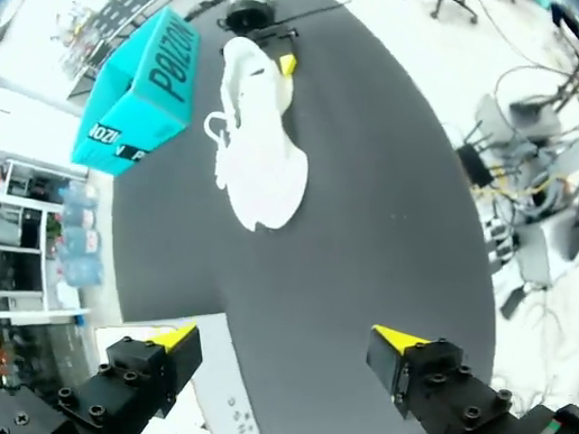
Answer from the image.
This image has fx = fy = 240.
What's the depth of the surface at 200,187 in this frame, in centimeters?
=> around 38 centimeters
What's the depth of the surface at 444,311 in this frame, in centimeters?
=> around 23 centimeters
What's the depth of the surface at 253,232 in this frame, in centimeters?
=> around 33 centimeters
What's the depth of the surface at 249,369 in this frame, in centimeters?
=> around 29 centimeters
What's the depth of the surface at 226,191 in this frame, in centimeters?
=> around 36 centimeters
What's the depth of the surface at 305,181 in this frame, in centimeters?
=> around 31 centimeters
